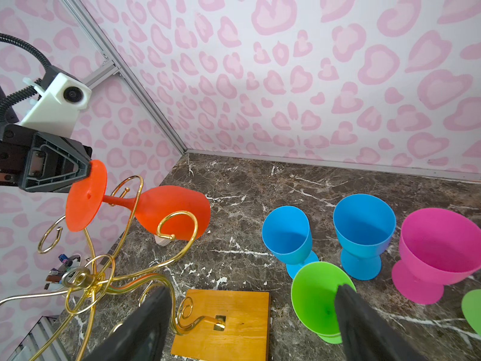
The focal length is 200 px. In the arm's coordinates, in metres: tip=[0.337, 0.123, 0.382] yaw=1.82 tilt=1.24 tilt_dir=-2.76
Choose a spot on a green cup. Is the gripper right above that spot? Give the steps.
Green cup: pixel (318, 280)
Where the gripper would land: (326, 357)
Offset right in the image ≈ 0.021 m (measured parallel to the ground, though from here the point appears left of the landing spot)
Offset up in the image ≈ 0.073 m
Image right, in the arm's axes = (cos(yaw), sin(yaw)) = (cos(1.82), sin(1.82)) = (-0.247, 0.969)
Image up, in the arm's axes = (-sin(yaw), cos(yaw)) = (-0.969, -0.247)
Move = offset right * image right + offset up * image up = 0.021 * (-0.247, 0.969) + 0.073 * (-0.969, -0.247) = (-0.076, 0.002) m
Target = tip + move = (0.337, 0.123) + (-0.076, 0.002) = (0.261, 0.125) m
Distance to move = sqrt((-0.076)^2 + 0.002^2) = 0.076 m
Lined up (within 0.02 m)? 0.076 >= 0.02, so no
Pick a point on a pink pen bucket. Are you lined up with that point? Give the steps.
Pink pen bucket: pixel (444, 246)
Where the gripper would land: (326, 357)
Offset right in the image ≈ 0.203 m
Offset up in the image ≈ 0.105 m
Image right, in the arm's axes = (cos(yaw), sin(yaw)) = (cos(1.82), sin(1.82)) = (-0.247, 0.969)
Image up, in the arm's axes = (-sin(yaw), cos(yaw)) = (-0.969, -0.247)
Move = offset right * image right + offset up * image up = 0.203 * (-0.247, 0.969) + 0.105 * (-0.969, -0.247) = (-0.152, 0.171) m
Target = tip + move = (0.337, 0.123) + (-0.152, 0.171) = (0.185, 0.294) m
Distance to move = sqrt((-0.152)^2 + 0.171^2) = 0.229 m
Lined up (within 0.02 m)? 0.229 >= 0.02, so no
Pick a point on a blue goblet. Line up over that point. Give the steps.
Blue goblet: pixel (286, 232)
Where the gripper would land: (326, 357)
Offset right in the image ≈ -0.022 m
Offset up in the image ≈ 0.171 m
Image right, in the arm's axes = (cos(yaw), sin(yaw)) = (cos(1.82), sin(1.82)) = (-0.247, 0.969)
Image up, in the arm's axes = (-sin(yaw), cos(yaw)) = (-0.969, -0.247)
Move = offset right * image right + offset up * image up = -0.022 * (-0.247, 0.969) + 0.171 * (-0.969, -0.247) = (-0.160, -0.064) m
Target = tip + move = (0.337, 0.123) + (-0.160, -0.064) = (0.177, 0.059) m
Distance to move = sqrt((-0.160)^2 + (-0.064)^2) = 0.172 m
Lined up before moving (within 0.02 m)? 0.172 >= 0.02, so no
